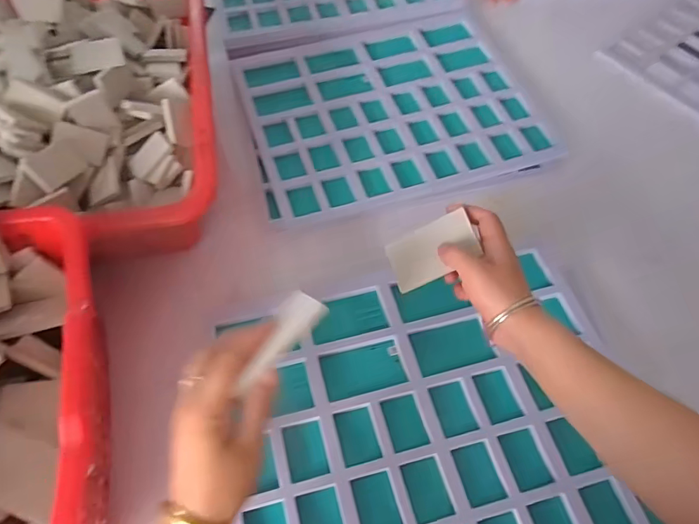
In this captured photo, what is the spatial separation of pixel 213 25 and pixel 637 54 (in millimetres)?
714

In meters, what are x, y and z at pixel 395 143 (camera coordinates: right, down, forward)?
(0.067, -0.173, 0.707)

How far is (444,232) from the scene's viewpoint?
46.6 cm

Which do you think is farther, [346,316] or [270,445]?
[346,316]

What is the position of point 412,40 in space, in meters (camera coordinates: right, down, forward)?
(0.106, -0.370, 0.812)

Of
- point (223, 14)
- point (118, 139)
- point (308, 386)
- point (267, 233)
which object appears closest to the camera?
point (308, 386)

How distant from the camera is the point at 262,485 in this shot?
0.456m

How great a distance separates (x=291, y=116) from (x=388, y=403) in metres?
0.449

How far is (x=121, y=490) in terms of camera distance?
510mm

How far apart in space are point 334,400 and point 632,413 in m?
0.271

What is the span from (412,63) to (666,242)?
489 millimetres

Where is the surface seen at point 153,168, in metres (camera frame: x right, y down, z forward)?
(-0.228, -0.108, 0.557)

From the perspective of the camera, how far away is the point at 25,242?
47.2 cm

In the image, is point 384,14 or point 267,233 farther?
point 384,14

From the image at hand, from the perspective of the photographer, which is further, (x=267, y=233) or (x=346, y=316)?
(x=267, y=233)

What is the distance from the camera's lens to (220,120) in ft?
2.421

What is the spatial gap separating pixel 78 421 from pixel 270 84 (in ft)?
1.869

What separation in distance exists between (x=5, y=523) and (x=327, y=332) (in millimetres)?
322

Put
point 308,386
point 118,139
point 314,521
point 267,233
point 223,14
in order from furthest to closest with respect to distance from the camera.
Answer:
point 223,14 > point 267,233 > point 118,139 > point 308,386 > point 314,521

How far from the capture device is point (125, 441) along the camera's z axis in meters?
0.532

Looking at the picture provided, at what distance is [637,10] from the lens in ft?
3.185

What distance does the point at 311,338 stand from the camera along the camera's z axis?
53.0cm

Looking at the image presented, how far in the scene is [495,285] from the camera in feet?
1.339
